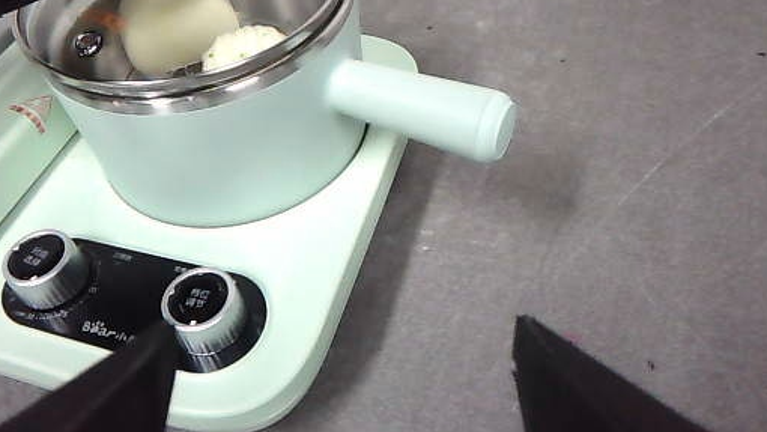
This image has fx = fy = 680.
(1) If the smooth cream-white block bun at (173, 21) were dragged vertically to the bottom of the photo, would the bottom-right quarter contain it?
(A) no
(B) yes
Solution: (A) no
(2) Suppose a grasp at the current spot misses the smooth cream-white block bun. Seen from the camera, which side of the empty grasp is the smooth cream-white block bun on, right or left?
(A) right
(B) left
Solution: (B) left
